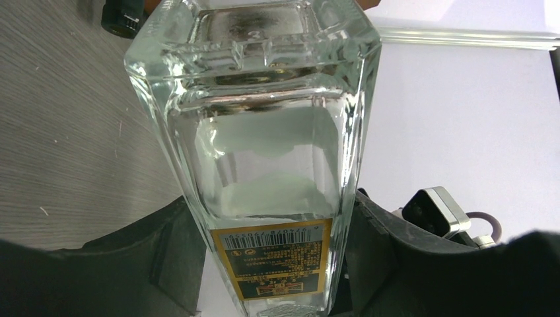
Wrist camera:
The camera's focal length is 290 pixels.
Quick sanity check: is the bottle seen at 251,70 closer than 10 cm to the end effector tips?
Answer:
yes
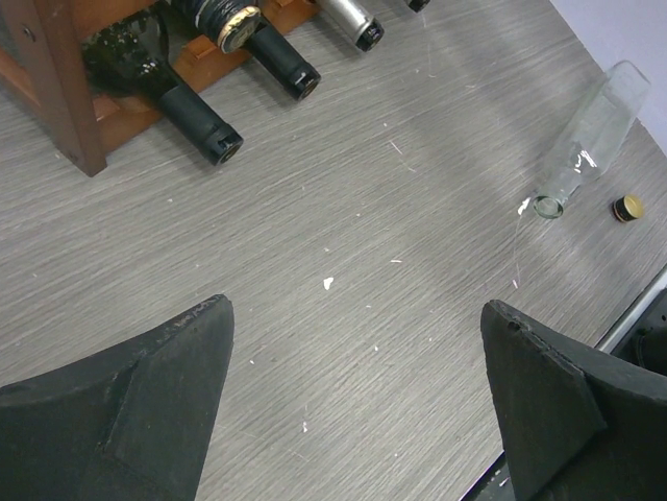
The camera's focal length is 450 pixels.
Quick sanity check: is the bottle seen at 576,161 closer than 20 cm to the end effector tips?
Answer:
no
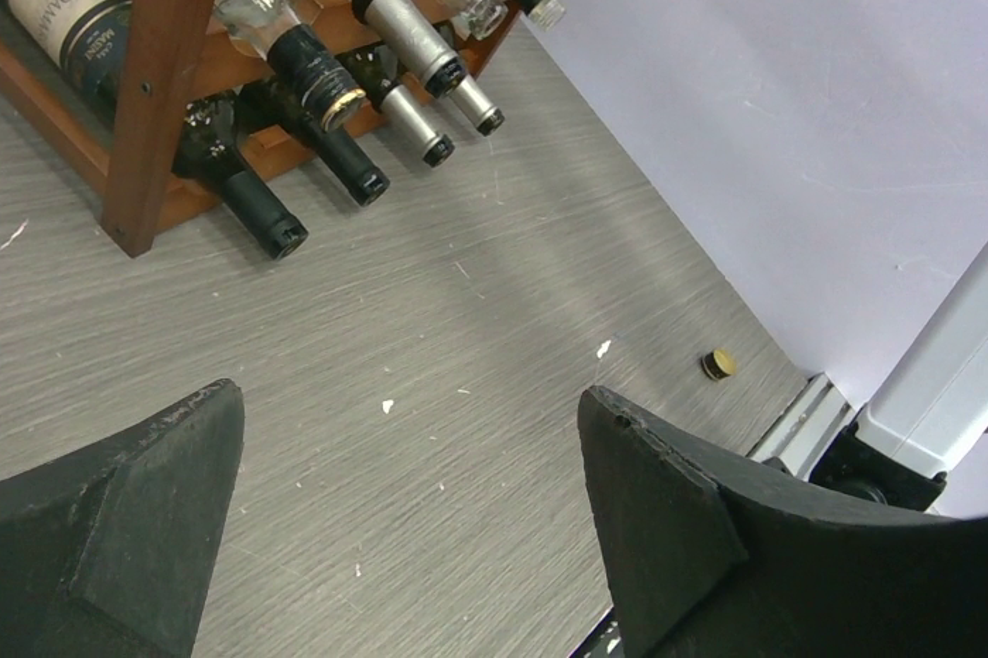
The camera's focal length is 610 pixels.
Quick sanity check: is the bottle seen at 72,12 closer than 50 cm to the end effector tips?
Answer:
yes
